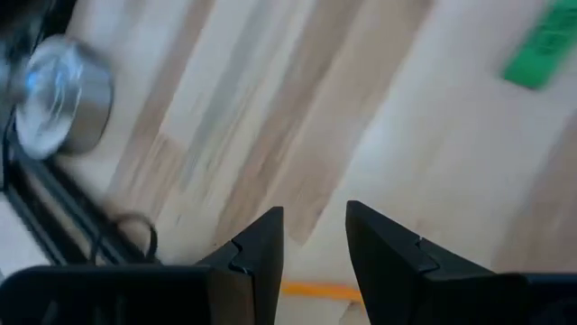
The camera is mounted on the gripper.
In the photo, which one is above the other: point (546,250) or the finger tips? the finger tips
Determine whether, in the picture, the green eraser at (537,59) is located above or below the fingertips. above
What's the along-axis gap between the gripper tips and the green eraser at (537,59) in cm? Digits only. 5.8
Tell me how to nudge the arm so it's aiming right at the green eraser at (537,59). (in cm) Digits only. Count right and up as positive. 11.4, 5.6
